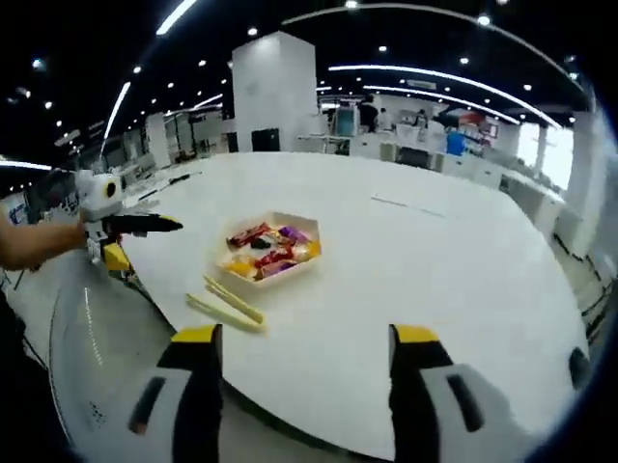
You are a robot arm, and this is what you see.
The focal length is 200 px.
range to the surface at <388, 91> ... 4.43 m.
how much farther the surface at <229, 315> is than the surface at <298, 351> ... 0.04 m.
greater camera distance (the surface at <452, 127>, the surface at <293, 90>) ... The surface at <452, 127>.
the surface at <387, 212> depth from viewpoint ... 0.51 m.
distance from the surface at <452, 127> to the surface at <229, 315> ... 5.91 m.
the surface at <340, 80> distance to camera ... 4.73 m.
